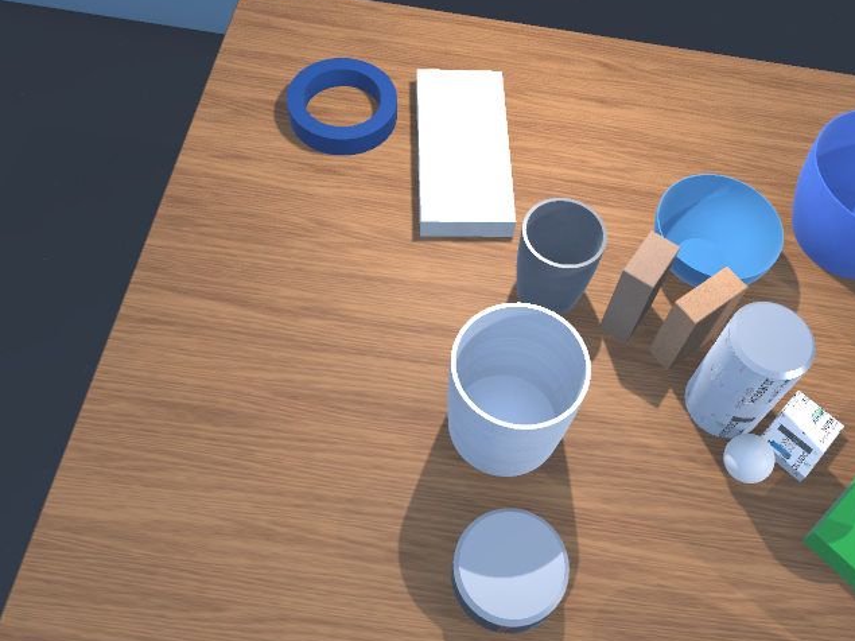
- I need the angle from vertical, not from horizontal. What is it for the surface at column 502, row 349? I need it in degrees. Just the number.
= 3
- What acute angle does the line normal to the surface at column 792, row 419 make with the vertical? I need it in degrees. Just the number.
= 0
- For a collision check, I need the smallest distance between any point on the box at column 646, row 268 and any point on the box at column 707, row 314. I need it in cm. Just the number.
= 1.9
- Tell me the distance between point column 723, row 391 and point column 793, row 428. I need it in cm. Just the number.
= 9.9
